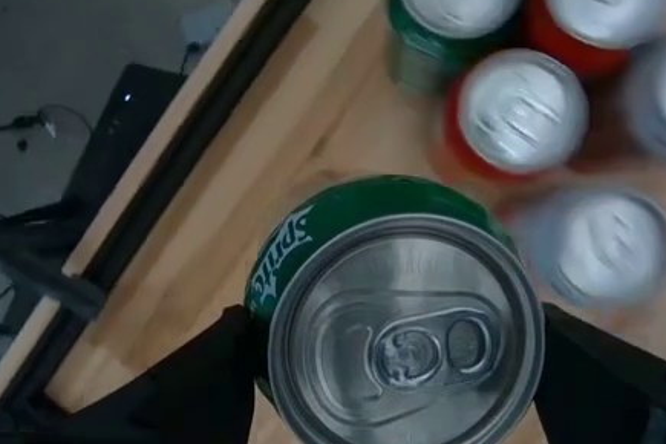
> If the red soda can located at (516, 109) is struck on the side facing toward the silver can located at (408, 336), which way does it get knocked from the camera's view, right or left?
right
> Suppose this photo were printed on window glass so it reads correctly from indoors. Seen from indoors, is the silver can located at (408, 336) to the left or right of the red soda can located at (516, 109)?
left
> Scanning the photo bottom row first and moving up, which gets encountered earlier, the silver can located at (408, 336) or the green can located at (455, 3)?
the silver can
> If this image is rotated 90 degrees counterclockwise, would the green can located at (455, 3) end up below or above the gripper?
above
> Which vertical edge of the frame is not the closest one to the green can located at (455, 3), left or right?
left
